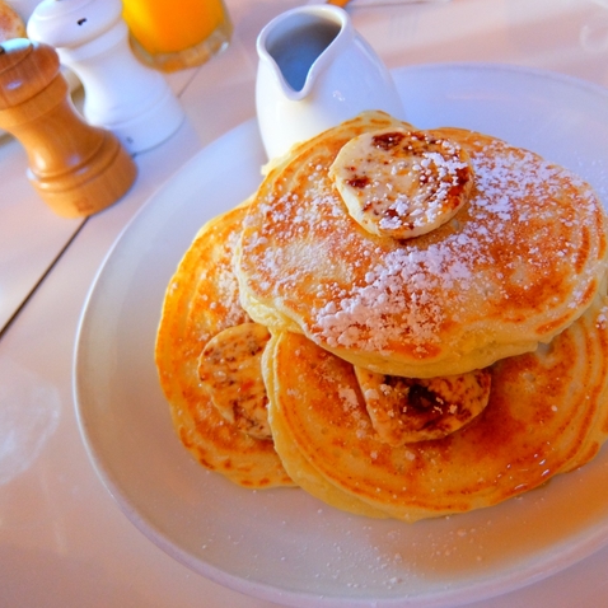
### I need the width of the white ceramic creamer pitcher at column 316, row 76. In m, please.
0.060m

### Could you estimate how far the white ceramic creamer pitcher at column 316, row 76 is from the camera (m)?
0.314m

### What distance is the stack of pancakes at column 401, row 322 from the camera at (m)?
0.246m

### Compute the depth of the golden brown pancake at column 426, row 275 in camera coordinates. In m, please.
0.252m

